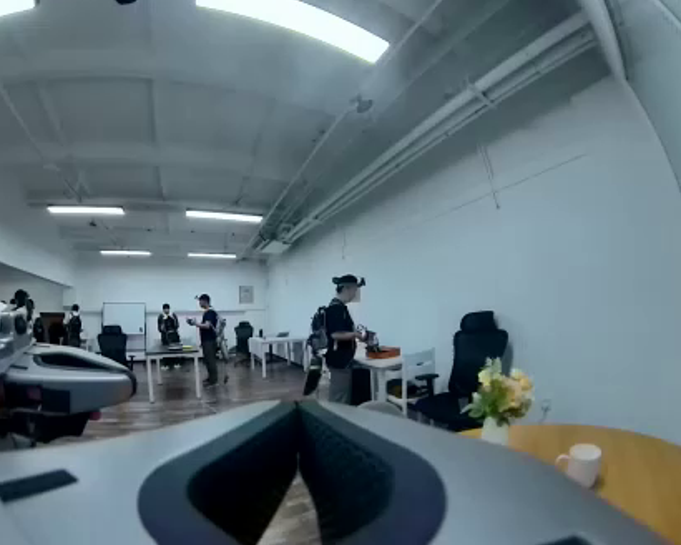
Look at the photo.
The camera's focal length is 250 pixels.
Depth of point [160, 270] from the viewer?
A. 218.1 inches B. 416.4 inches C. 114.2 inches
A. 218.1 inches
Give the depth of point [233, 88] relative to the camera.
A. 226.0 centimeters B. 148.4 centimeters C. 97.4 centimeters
A. 226.0 centimeters
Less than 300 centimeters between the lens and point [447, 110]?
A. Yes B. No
A. Yes
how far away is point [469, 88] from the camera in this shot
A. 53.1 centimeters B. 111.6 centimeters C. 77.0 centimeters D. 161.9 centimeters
D. 161.9 centimeters
